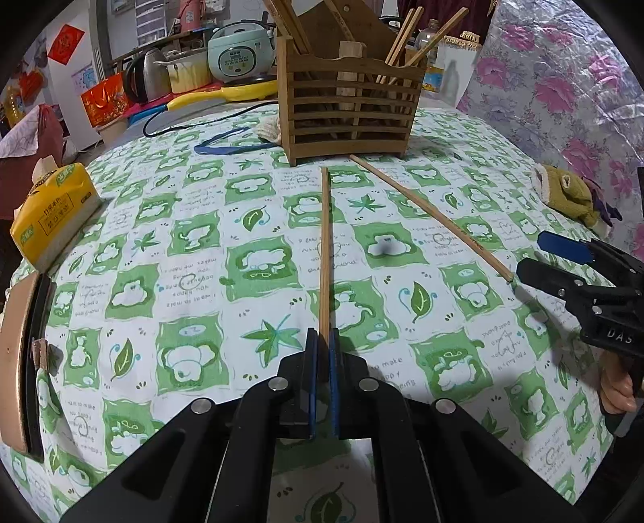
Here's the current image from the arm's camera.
Operator: Please determine whether the green-and-white leaf-print tablecloth @ 201,258 is closer to the camera than the point at 331,458. True or false?
Robot: False.
Operator: What's the distance to the point at 222,91 from the camera position, in centimeters? Answer in a sentence.
Robot: Measured from the camera, the point at 222,91 is 43.0 centimeters away.
Operator: If I'm looking through this camera, how far away is the point at 124,161, in centimeters? Answer in a sentence.
Robot: The point at 124,161 appears at a camera distance of 27.1 centimeters.
Operator: How far is the long wooden chopstick @ 324,250 from me, looking through this camera, in centimeters? Answer in a sentence.
Robot: The camera sees the long wooden chopstick @ 324,250 at a depth of 16.7 centimeters.
Operator: Determine whether the point at 166,288 or the point at 264,382 is closer to the camera. Answer in a sentence.
Robot: Measured from the camera, the closer of the point at 166,288 and the point at 264,382 is the point at 264,382.
